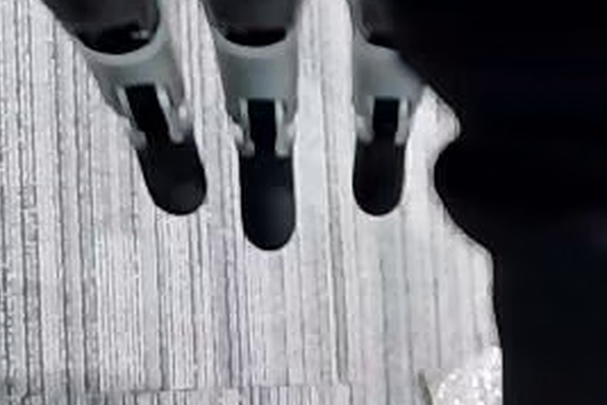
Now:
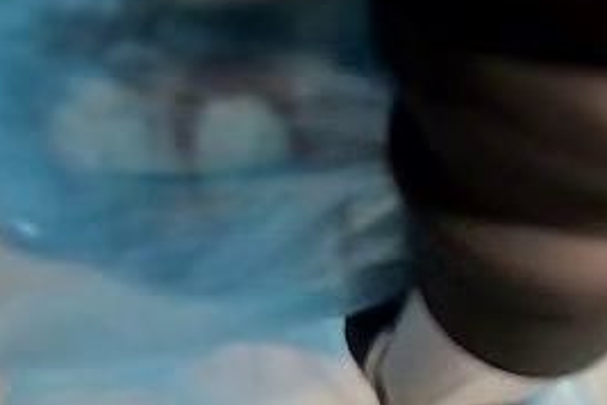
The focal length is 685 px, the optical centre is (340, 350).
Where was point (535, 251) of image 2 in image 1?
moved
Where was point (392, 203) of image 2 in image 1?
out of view
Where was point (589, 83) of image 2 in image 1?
moved
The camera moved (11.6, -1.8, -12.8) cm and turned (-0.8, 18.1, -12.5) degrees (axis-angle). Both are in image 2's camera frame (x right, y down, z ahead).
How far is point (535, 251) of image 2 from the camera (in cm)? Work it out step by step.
Same point in image 1: it moved, so can't triangulate
Estimated depth: about 6.9 cm
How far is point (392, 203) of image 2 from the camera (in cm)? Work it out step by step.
Same point in image 1: out of view, so can't triangulate
Estimated depth: about 13.3 cm
